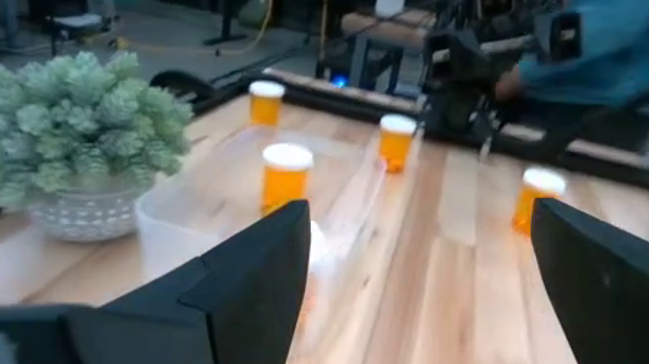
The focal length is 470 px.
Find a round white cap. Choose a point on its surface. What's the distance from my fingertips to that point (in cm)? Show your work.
Where the fingertips would meet: pixel (427, 221), depth ~ 11.0 cm
Round white cap: pixel (542, 178), depth ~ 52.7 cm
Ahead = object depth - fingertip depth = 52.7 - 11.0 = 41.7 cm
Right of the fingertips ~ 16.9 cm
Down from the fingertips ~ 2.5 cm
Straight-line distance = sqrt(ahead**2 + right**2 + down**2) = sqrt(41.7**2 + 16.9**2 + 2.5**2) = 45.1 cm
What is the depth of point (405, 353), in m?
0.34
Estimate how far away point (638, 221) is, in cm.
61.9
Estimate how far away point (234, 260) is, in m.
0.07
